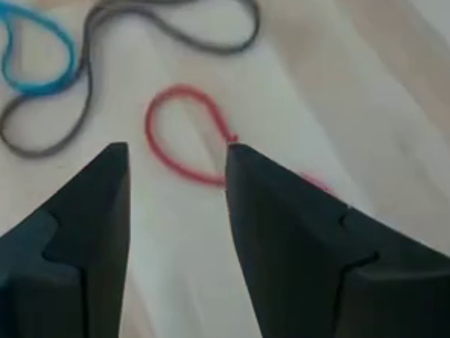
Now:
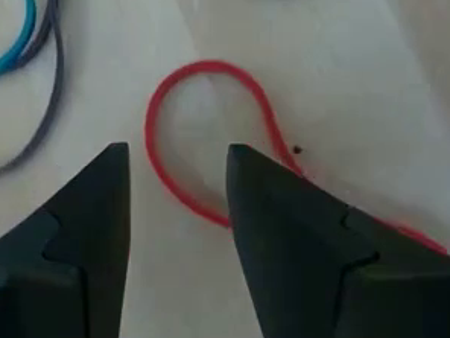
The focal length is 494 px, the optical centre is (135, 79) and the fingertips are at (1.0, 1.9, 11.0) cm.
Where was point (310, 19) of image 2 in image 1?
[237, 69]
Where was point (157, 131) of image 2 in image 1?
[152, 127]
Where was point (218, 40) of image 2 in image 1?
[185, 79]
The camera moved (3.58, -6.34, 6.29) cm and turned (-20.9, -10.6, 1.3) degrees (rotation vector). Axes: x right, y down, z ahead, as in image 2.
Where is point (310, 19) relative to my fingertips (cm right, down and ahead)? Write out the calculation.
In image 1: (237, 69)
Lens distortion: small
Without the rotation = (237, 69) rotated by (20.9, 10.6, -1.3) degrees = (349, -132)
Parallax in y = -132 − 19 = -151 px
Pixels from centre = -132 − 79 = -211 px
Depth = (focal length × move down − pixels from centre × move ahead) ÷ parallax = (494 × (-6.34) − (-211) × 6.29) ÷ (-151) = (-3131.96 − (-1327.19)) ÷ (-151) = -1804.77 ÷ (-151) = 12.0 cm
Right of the camera = (x − centre x) × depth ÷ focal length = (310 − 135) × 12.0 ÷ 494 = 4.3 cm
Down from the camera = (y − centre y) × depth ÷ focal length = (19 − 79) × 12.0 ÷ 494 = -1.5 cm
Offset = (right, down, depth) − fingertips = (4.3, -1.5, 12.0) − (1.0, 1.9, 11.0) = (3.3, -3.4, 1.0) cm
Would closing now pinch that exact spot? no
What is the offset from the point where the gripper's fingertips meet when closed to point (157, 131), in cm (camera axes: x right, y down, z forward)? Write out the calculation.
In image 1: (152, 127)
Lens distortion: small
Without the rotation = (152, 127) rotated by (20.9, 10.6, -1.3) degrees = (247, -60)
Parallax in y = -60 − 131 = -191 px
Pixels from centre = -60 − 79 = -139 px
Depth = (focal length × move down − pixels from centre × move ahead) ÷ parallax = (494 × (-6.34) − (-139) × 6.29) ÷ (-191) = (-3131.96 − (-874.31)) ÷ (-191) = -2257.65 ÷ (-191) = 11.8 cm
Right of the camera = (x − centre x) × depth ÷ focal length = (157 − 135) × 11.8 ÷ 494 = 0.5 cm
Down from the camera = (y − centre y) × depth ÷ focal length = (131 − 79) × 11.8 ÷ 494 = 1.2 cm
Offset = (right, down, depth) − fingertips = (0.5, 1.2, 11.8) − (1.0, 1.9, 11.0) = (-0.5, -0.7, 0.8) cm
Would closing now pinch that exact spot? maybe
